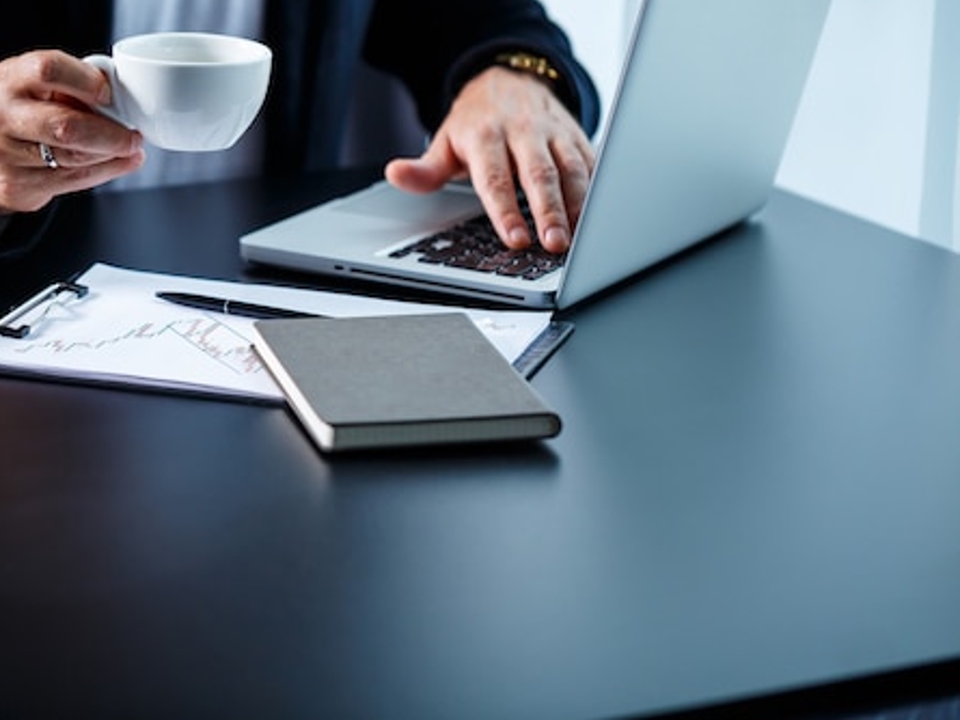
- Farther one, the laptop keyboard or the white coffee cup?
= laptop keyboard
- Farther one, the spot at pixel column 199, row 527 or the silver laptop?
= silver laptop
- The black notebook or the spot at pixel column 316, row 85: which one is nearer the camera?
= black notebook
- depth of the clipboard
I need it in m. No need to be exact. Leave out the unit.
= 1.3
